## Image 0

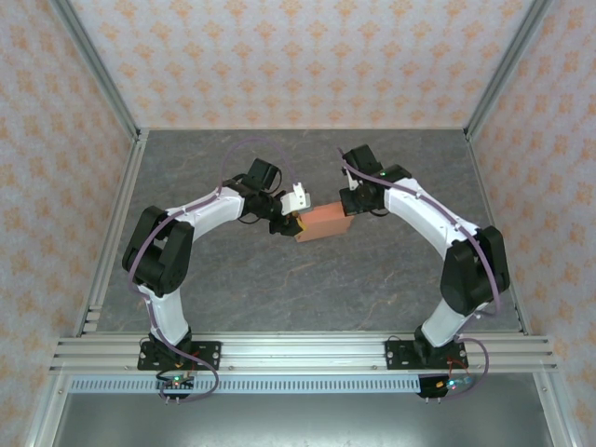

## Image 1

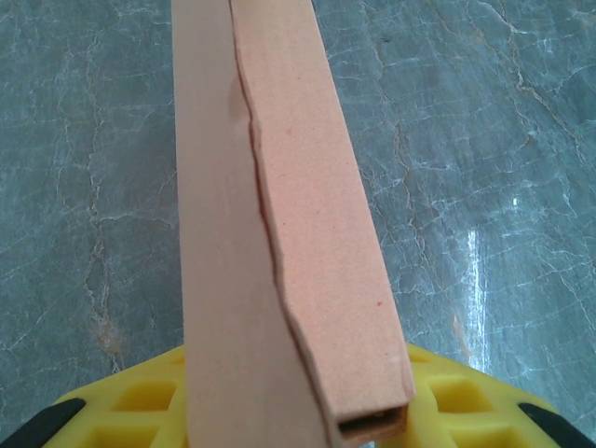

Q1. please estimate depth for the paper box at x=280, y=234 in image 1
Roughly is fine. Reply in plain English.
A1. Around 64 mm.

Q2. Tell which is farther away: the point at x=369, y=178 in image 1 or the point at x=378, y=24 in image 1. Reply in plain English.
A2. That's the point at x=378, y=24 in image 1.

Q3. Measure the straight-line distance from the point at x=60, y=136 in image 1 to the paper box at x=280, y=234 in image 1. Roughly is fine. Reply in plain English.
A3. I'd say 204 mm.

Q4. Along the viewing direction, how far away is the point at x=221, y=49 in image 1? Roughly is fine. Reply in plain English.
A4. 83 mm from the camera.

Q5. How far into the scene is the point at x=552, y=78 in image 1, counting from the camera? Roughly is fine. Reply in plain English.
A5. Somewhere near 234 mm.

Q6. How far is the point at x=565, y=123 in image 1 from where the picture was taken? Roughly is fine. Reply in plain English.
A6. That's 222 mm.

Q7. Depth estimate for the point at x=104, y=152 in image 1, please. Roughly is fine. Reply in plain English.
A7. It's about 207 mm away.

